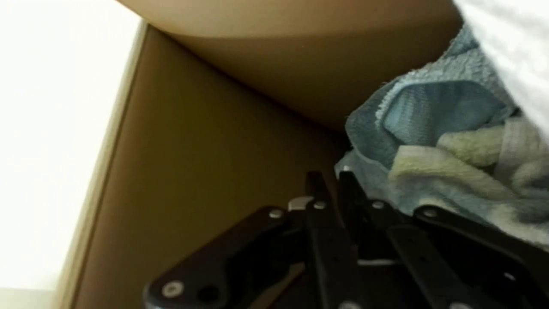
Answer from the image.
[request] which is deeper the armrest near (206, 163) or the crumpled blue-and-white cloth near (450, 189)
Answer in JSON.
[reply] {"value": "armrest"}
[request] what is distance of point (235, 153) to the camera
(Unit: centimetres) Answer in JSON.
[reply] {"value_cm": 22.2}
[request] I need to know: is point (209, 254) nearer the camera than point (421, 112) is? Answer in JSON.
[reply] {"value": true}
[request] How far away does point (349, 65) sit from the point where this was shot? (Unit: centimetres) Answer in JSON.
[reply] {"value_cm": 23.5}
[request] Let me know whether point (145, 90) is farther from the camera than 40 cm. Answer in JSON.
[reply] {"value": false}
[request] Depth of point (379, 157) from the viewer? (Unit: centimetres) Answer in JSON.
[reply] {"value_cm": 24.5}
